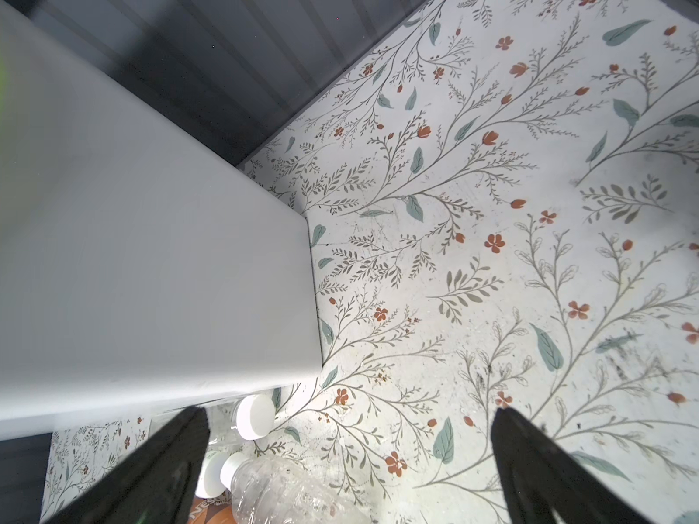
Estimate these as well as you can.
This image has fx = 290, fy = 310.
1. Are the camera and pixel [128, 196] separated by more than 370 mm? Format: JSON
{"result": false}
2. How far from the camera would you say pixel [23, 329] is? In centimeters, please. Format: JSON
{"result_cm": 13.1}
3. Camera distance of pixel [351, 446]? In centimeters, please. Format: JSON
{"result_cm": 29.2}
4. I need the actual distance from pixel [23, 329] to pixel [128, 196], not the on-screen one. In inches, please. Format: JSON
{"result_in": 3.4}
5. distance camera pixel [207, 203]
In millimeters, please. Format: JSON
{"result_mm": 242}
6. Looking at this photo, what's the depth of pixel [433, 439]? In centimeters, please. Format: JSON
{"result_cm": 25.6}
